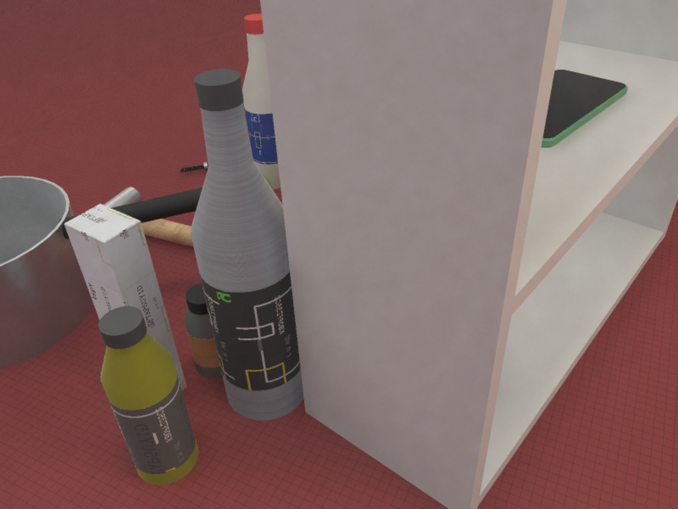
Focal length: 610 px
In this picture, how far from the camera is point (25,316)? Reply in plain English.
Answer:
Maybe 23.3 inches.
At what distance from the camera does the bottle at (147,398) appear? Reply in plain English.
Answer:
17.1 inches, roughly.
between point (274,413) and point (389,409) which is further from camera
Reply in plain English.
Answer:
Point (274,413) is deeper.
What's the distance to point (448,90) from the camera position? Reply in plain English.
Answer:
Roughly 11.3 inches.
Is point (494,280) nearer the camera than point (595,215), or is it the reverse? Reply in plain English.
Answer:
Should be point (494,280).
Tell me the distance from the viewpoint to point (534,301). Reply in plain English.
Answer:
It's roughly 25.0 inches from the lens.
